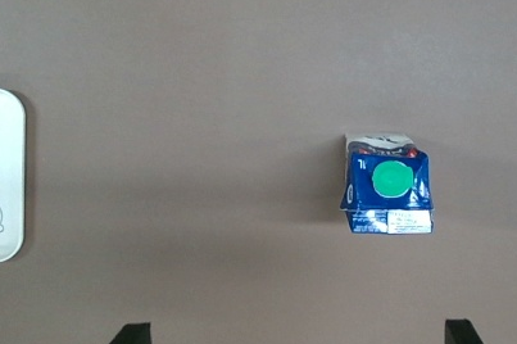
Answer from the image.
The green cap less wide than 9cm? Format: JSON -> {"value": true}
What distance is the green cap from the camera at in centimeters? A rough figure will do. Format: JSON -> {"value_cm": 43}
